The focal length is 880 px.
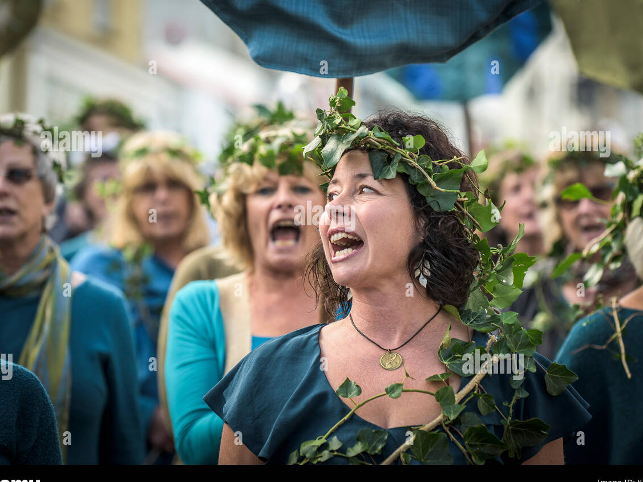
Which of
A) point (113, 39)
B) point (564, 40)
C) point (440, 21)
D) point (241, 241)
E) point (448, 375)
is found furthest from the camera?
point (564, 40)

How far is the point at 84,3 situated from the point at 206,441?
16.1 meters

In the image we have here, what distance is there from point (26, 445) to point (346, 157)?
4.64 ft

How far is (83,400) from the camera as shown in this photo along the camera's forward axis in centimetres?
434

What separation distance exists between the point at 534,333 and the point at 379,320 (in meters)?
0.49

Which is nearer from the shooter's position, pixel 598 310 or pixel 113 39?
pixel 598 310

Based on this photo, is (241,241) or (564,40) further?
(564,40)

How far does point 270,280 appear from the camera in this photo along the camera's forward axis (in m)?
4.24

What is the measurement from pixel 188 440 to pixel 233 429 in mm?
982

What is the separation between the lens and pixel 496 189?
7.40 m

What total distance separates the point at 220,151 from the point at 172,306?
994mm

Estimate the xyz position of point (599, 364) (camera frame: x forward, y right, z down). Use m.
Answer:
(3.89, 1.23, 0.55)

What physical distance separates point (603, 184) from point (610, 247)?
1794mm

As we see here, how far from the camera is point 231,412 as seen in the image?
2.75 meters

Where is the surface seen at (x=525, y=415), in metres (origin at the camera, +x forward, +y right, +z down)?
(2.73, 0.63, 0.54)

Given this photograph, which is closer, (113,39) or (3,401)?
(3,401)

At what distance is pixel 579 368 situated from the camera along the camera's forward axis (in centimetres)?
390

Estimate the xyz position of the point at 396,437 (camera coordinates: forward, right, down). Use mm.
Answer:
(2623, 222, 584)

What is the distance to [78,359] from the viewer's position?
442 cm

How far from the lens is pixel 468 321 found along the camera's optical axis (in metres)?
2.83

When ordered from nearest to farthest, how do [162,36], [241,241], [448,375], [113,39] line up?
[448,375] → [241,241] → [113,39] → [162,36]

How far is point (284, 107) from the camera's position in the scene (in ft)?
16.1

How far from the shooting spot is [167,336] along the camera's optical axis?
435 centimetres
